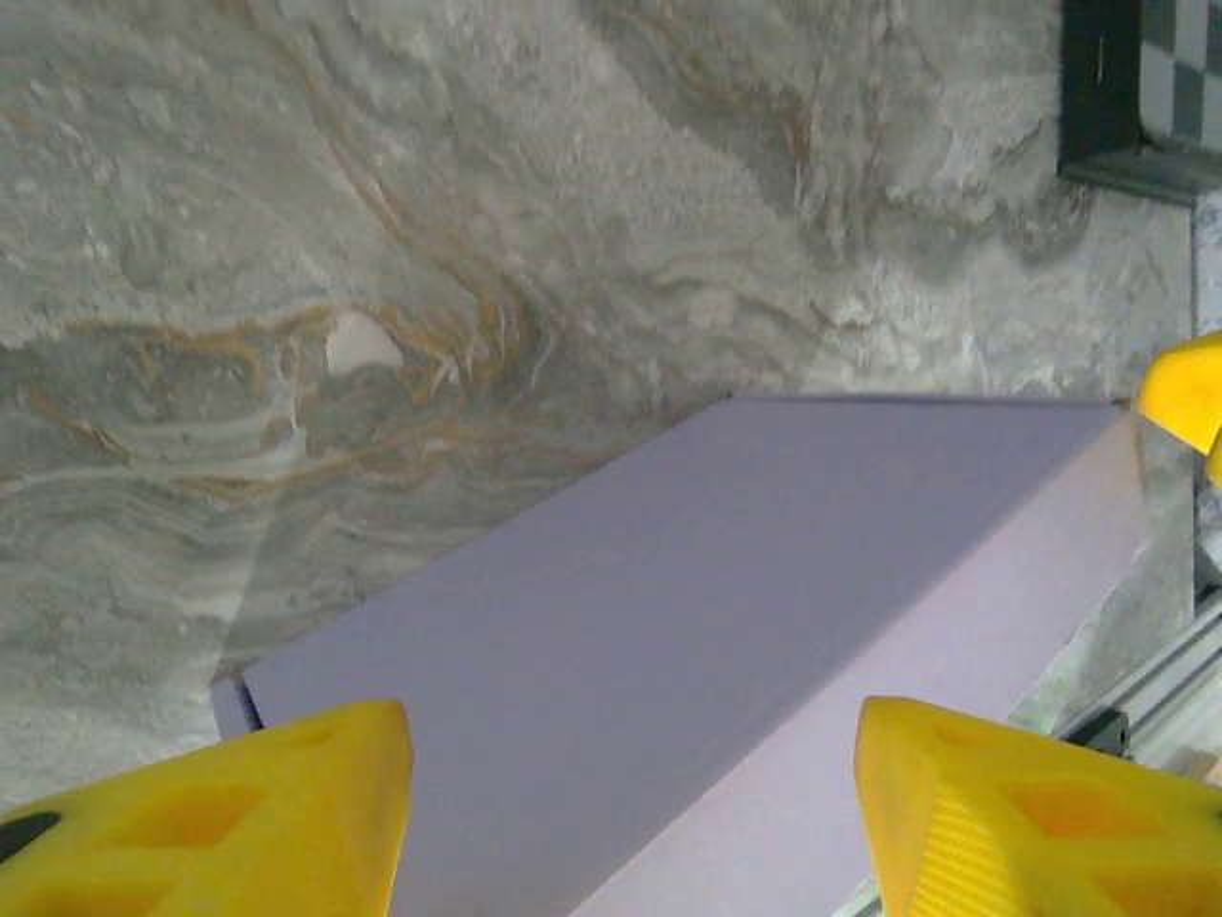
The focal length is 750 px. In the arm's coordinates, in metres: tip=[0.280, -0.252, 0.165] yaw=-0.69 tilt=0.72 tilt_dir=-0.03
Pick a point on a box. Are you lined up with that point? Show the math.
Box: at (669, 612)
Where the gripper would land if lowered vertically: (337, 569)
Gap right in the picture ≈ 0.045 m
Gap up in the picture ≈ 0.001 m
Picture right, in the arm's axes = (cos(yaw), sin(yaw)) = (cos(-0.69), sin(-0.69)) = (0.771, -0.637)
Picture up, in the arm's axes = (-sin(yaw), cos(yaw)) = (0.637, 0.771)
Move = gap right × picture right + gap up × picture up = 0.045 × (0.771, -0.637) + 0.001 × (0.637, 0.771) = (0.035, -0.028) m
Target = tip + move = (0.280, -0.252) + (0.035, -0.028) = (0.315, -0.280) m
Distance to move = √(0.035² + (-0.028)²) = 0.045 m
Lined up (within 0.02 m)? 0.045 ≥ 0.02, so no
